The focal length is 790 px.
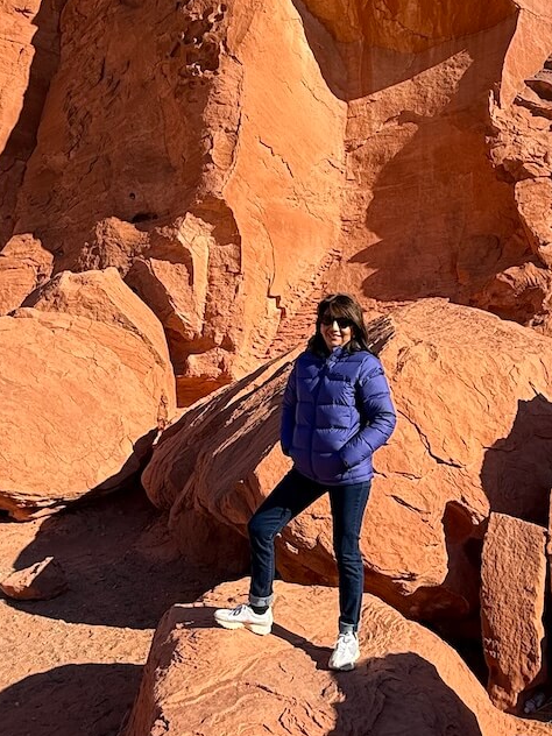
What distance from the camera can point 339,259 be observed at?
11.1 metres

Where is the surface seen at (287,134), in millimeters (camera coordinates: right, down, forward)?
(158, -3210, 10674)

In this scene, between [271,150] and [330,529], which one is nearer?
[330,529]

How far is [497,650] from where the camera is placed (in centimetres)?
501

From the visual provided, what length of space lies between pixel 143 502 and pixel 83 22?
28.8ft

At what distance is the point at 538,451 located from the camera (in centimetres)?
592

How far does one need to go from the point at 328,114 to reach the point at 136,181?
9.52 feet

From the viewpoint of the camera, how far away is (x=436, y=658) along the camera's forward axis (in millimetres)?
4293

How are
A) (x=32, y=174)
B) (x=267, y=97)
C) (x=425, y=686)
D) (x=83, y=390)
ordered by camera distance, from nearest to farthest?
(x=425, y=686) < (x=83, y=390) < (x=267, y=97) < (x=32, y=174)

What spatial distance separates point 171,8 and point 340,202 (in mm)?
3664

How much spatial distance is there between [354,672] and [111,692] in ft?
6.59

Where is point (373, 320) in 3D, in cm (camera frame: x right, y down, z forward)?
(99, -49, 798)

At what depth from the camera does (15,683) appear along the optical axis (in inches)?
208

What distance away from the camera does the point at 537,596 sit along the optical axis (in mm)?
4967

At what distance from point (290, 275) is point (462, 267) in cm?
234

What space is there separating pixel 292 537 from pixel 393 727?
76.3 inches

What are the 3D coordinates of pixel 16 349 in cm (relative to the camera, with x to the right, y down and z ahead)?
(-272, -21, 849)

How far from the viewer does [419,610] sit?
5536mm

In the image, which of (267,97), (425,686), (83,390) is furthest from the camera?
(267,97)

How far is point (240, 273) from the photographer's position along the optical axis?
10146 mm

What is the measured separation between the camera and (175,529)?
7308 mm

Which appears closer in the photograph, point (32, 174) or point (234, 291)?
point (234, 291)

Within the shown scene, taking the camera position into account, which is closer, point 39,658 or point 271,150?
point 39,658
